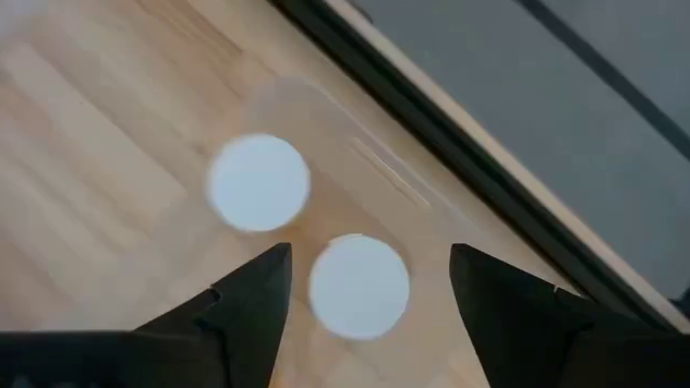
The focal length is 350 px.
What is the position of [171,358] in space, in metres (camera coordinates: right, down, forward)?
(-0.021, 0.020, 0.043)

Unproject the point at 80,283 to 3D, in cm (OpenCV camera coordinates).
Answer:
(-16.1, 5.5, 21.1)

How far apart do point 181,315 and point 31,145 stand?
0.777ft

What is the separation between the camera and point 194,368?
0.049m

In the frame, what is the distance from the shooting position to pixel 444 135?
235 mm

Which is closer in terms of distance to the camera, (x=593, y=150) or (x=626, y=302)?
(x=626, y=302)

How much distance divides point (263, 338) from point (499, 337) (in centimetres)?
5.3

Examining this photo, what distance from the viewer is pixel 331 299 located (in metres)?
0.156

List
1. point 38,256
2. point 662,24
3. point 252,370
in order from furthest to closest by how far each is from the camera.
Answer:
point 662,24 → point 38,256 → point 252,370

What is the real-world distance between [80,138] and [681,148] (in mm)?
1203

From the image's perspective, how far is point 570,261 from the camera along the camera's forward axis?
0.224 metres

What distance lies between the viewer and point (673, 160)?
2.854ft

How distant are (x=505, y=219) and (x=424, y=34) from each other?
71.5cm

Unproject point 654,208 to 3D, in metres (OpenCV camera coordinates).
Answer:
(0.741, 0.035, 0.843)

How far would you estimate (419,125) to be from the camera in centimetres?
24.0

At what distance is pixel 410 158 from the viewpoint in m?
0.244

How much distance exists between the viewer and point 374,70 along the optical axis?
0.788 feet

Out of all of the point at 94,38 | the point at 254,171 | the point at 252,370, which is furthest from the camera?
the point at 94,38

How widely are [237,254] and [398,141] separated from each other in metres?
0.131

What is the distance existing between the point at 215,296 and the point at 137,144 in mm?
198

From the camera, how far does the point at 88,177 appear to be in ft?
0.723

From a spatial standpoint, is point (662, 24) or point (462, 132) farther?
point (662, 24)

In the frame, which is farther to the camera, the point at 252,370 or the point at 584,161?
the point at 584,161
